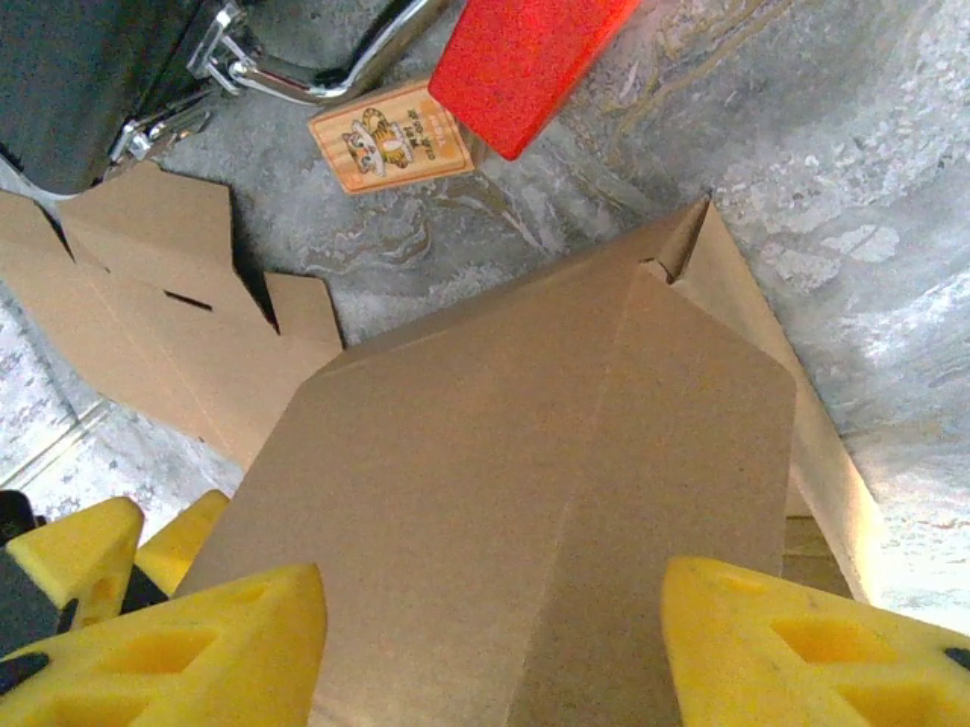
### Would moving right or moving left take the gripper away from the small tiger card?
right

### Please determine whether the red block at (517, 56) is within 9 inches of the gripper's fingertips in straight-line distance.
Yes

